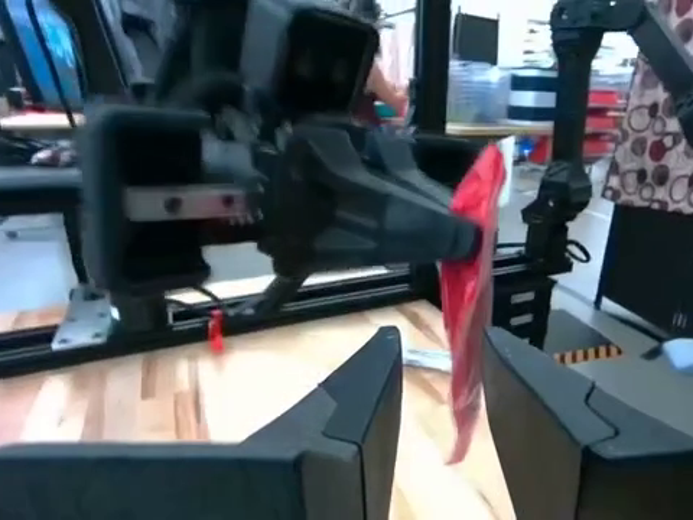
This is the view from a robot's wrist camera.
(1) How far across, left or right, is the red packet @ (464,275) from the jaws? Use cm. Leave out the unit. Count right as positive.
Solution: 1.1
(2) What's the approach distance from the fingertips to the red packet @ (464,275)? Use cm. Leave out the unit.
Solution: 4.7
